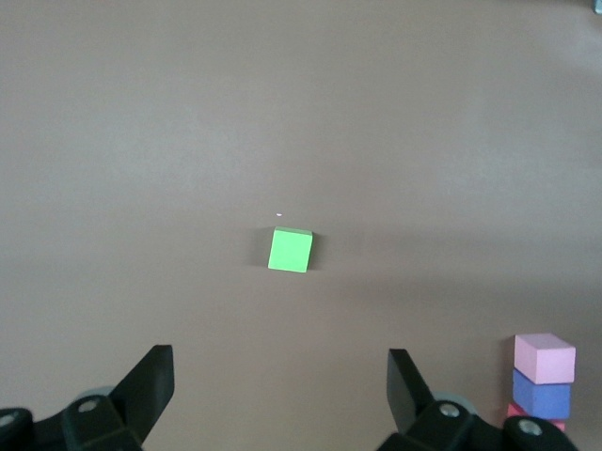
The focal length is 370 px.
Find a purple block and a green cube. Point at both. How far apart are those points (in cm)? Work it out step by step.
Purple block: pixel (544, 357), depth ≈ 59.0 cm
Green cube: pixel (292, 243), depth ≈ 56.1 cm
Difference in the image plane ≈ 45.1 cm
Depth difference = 59.0 − 56.1 = 2.9 cm
Total distance = √(difference in the image plane² + depth difference²) = √(45.1² + 2.9²) = 45.2 cm
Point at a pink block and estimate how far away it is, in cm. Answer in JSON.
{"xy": [513, 408], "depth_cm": 65.1}
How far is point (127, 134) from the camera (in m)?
0.599
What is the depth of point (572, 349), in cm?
59.1
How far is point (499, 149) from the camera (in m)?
0.609
